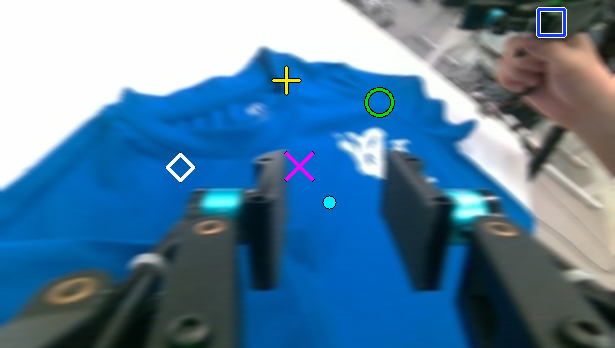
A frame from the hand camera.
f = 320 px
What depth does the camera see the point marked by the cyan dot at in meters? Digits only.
0.195
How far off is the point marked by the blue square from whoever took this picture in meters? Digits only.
0.287
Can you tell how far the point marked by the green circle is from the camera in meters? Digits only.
0.309
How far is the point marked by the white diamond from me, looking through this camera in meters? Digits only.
0.161
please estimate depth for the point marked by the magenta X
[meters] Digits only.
0.203
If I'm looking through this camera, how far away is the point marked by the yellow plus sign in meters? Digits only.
0.251
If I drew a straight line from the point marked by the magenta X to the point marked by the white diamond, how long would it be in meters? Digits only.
0.073
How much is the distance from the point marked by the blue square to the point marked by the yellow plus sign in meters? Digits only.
0.252
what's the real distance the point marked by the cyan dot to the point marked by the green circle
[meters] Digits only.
0.155
